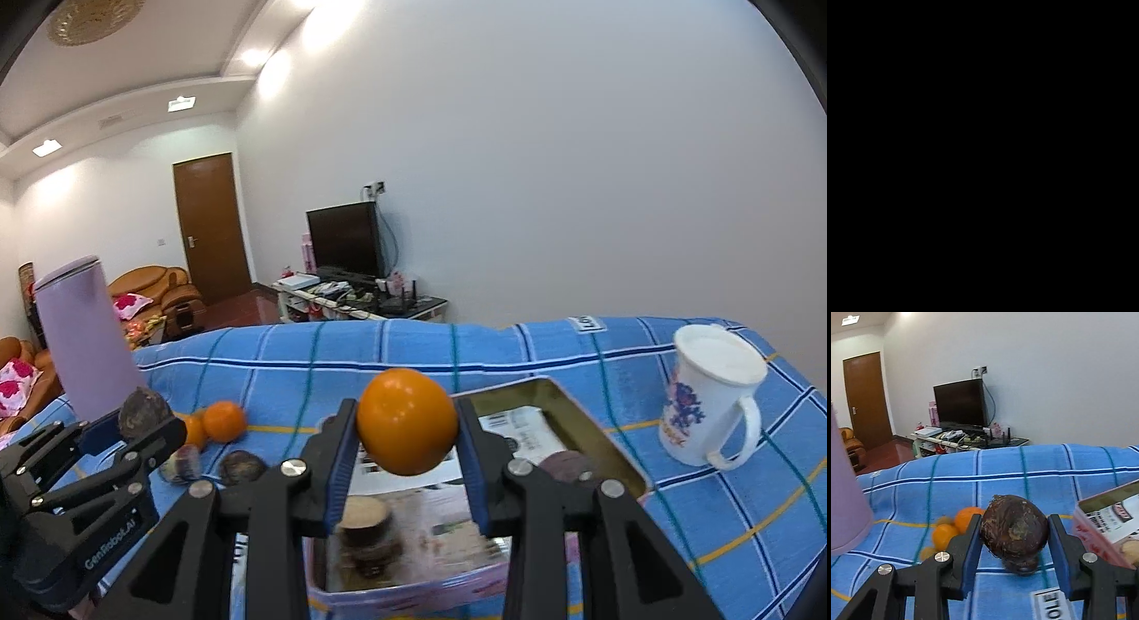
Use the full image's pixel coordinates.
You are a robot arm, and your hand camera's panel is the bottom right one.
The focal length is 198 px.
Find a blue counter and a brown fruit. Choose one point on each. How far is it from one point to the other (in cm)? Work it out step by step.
Blue counter: at (1012, 469), depth ≈ 32.0 cm
Brown fruit: at (1014, 530), depth ≈ 9.9 cm
Gap across the image ≈ 3.1 cm
Depth gap = 32.0 - 9.9 = 22.1 cm
Total distance = √(gap across the image² + depth gap²) = √(3.1² + 22.1²) = 22.3 cm
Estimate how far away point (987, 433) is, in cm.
162.5
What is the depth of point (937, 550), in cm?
20.6
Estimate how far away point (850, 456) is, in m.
2.28
